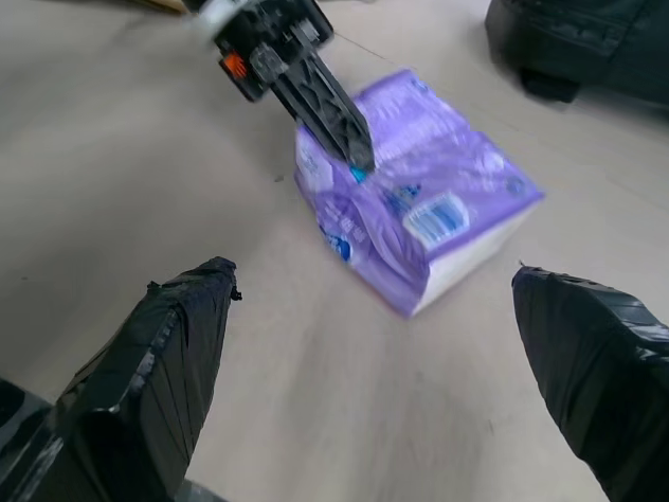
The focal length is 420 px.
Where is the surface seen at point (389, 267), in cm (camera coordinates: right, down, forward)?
(2.7, 0.8, 21.2)

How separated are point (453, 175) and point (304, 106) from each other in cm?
8.4

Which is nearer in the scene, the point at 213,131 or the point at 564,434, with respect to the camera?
the point at 564,434

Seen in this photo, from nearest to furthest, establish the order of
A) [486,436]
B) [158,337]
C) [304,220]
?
[158,337] < [486,436] < [304,220]

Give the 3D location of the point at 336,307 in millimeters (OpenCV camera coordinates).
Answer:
(1, 30, 220)

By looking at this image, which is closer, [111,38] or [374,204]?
[374,204]

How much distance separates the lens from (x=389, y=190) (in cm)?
21.3

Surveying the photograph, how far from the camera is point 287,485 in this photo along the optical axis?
6.51 inches

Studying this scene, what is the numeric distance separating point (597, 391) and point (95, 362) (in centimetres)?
8.0

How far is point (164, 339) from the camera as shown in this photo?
0.210ft

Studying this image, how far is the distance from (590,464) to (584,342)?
2.1cm

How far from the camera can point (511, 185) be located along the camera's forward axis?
0.708 feet

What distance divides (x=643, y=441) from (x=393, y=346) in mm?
155

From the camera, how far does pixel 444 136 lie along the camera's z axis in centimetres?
23.2

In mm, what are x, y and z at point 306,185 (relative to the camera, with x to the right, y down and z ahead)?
(-15, -36, 230)

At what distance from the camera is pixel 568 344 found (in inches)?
3.05

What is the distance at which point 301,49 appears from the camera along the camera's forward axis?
196 millimetres

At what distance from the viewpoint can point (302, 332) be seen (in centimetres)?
20.8

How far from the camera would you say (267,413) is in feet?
0.59

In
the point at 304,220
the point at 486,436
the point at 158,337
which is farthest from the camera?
the point at 304,220

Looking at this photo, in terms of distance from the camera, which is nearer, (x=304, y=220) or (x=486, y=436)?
(x=486, y=436)

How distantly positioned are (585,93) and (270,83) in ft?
1.11

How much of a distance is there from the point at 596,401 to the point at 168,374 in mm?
71
